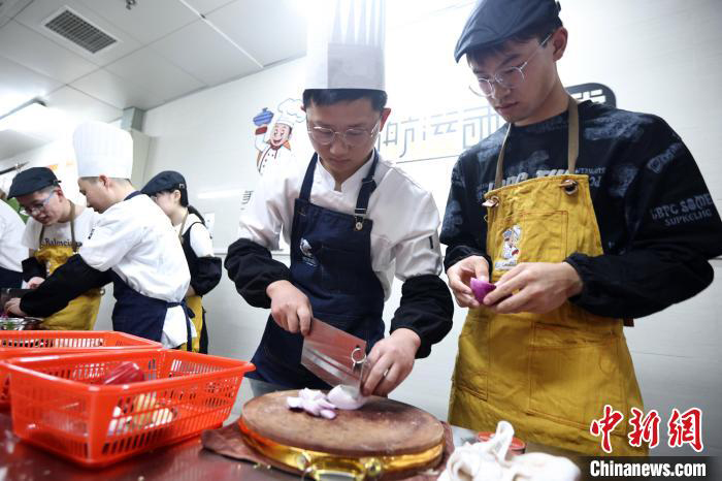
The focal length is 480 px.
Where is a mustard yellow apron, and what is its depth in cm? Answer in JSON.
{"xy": [551, 343], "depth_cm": 95.2}
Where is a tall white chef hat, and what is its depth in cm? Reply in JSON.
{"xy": [102, 151], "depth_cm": 194.4}
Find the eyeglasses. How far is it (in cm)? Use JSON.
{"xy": [506, 75], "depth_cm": 105.9}
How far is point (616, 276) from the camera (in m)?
0.88
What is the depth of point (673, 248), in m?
0.90
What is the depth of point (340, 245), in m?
1.15
